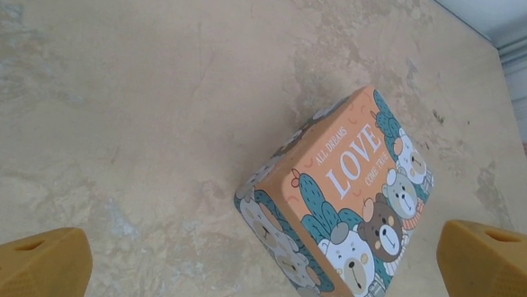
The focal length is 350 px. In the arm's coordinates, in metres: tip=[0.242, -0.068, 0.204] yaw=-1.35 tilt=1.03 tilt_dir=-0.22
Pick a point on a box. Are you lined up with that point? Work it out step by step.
Box: at (334, 205)
Spot straight below the gripper: (102, 262)
Error right in the picture: about 0.153 m
Error up in the picture: about 0.043 m
Picture right, in the arm's axes = (cos(yaw), sin(yaw)) = (cos(-1.35), sin(-1.35)) = (0.219, -0.976)
Picture up, in the arm's axes = (-sin(yaw), cos(yaw)) = (0.976, 0.219)
Move = error right * picture right + error up * picture up = 0.153 * (0.219, -0.976) + 0.043 * (0.976, 0.219) = (0.075, -0.140) m
Goal = tip + move = (0.242, -0.068) + (0.075, -0.140) = (0.317, -0.208) m
Distance to move = sqrt(0.075^2 + (-0.140)^2) = 0.159 m
Lined up (within 0.02 m)? 0.159 >= 0.02, so no
